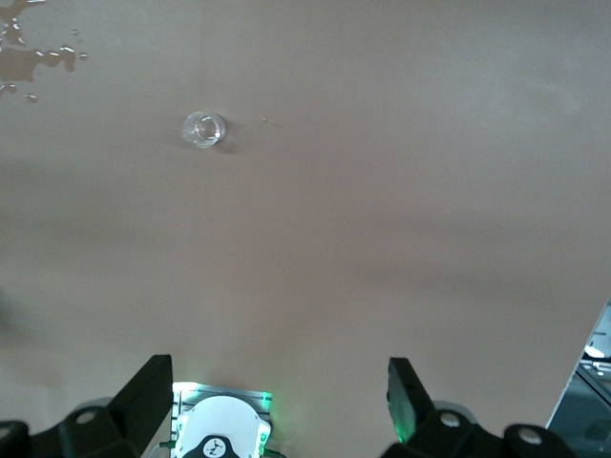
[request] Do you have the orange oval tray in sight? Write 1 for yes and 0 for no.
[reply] 0
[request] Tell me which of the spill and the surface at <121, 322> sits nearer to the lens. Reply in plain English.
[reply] The closer one is the spill.
